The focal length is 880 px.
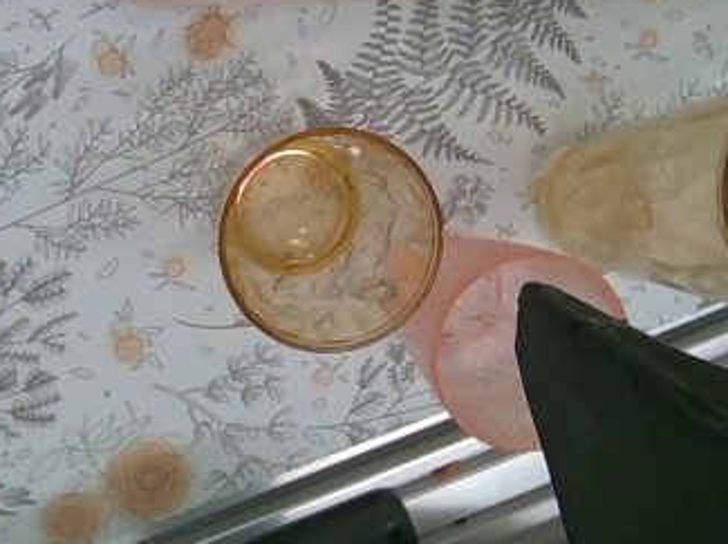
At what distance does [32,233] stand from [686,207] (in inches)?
10.47

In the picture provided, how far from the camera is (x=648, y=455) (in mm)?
108

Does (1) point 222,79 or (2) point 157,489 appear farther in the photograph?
(2) point 157,489

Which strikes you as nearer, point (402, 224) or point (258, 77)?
point (402, 224)

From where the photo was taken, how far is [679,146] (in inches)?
12.81

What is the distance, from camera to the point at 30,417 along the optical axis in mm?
398

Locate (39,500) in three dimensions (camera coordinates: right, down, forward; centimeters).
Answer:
(-15.3, 10.8, 40.8)

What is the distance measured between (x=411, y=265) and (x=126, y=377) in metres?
0.15

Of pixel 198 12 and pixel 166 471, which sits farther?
pixel 166 471

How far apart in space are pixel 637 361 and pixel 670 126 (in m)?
0.25

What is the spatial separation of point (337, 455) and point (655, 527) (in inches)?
13.44

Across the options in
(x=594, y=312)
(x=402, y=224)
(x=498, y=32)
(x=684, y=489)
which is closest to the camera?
(x=684, y=489)

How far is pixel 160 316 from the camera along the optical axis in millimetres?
403

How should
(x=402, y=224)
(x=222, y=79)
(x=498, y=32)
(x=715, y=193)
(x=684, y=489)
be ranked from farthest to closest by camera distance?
(x=498, y=32)
(x=222, y=79)
(x=402, y=224)
(x=715, y=193)
(x=684, y=489)

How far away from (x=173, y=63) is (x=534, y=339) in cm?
27.9

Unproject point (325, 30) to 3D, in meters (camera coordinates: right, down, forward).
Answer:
(-0.017, -0.110, 0.394)

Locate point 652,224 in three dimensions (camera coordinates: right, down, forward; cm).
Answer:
(10.5, -1.8, 33.9)

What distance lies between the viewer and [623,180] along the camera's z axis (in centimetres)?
35.8

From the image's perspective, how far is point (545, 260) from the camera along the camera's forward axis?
13.26 inches

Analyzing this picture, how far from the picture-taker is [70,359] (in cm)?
39.7

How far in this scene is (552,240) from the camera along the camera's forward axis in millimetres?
442

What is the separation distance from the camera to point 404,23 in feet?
1.32

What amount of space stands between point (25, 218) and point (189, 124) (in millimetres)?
85
